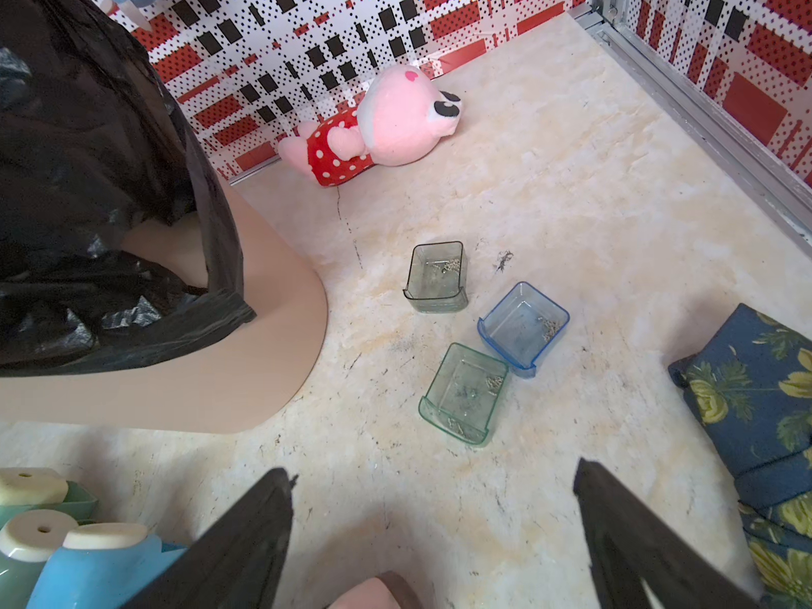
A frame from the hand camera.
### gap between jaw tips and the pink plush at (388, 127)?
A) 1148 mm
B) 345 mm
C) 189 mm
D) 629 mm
B

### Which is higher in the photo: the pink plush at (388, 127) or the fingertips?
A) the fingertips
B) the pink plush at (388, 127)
B

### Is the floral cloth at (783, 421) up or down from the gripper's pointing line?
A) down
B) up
A

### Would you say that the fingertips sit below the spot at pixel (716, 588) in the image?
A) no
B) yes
A

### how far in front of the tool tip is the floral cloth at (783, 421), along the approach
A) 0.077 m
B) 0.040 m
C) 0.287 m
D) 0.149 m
A

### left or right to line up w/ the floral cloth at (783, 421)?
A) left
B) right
B

